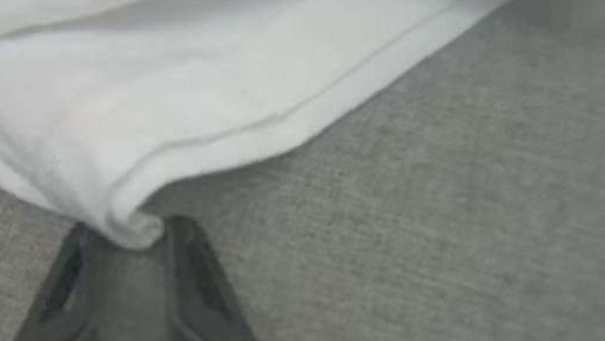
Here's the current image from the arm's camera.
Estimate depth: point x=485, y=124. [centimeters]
10.1 centimeters

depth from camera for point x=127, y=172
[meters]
0.077 meters

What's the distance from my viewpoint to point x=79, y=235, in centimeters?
8.1 centimeters

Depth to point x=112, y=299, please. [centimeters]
8.6 centimeters

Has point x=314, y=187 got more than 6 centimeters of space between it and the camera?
Yes

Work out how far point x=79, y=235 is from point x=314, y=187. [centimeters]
3.7 centimeters

